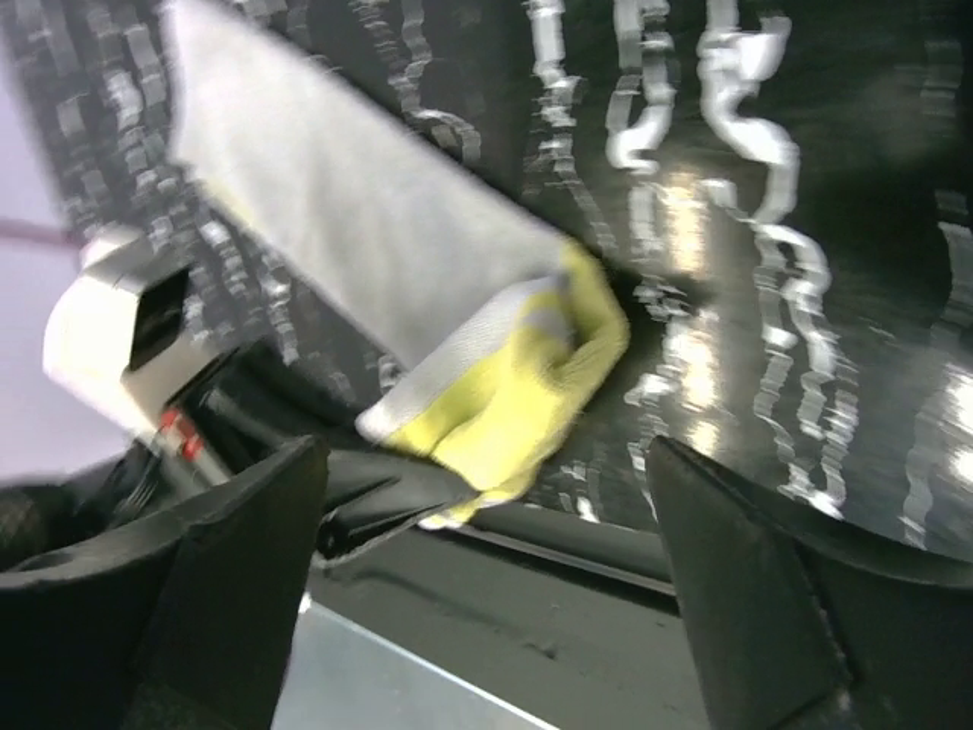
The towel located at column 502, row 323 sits 247 mm from the camera.
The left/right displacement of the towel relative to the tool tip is 6 mm right.
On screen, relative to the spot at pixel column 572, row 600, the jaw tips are higher.
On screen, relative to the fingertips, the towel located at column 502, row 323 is higher.
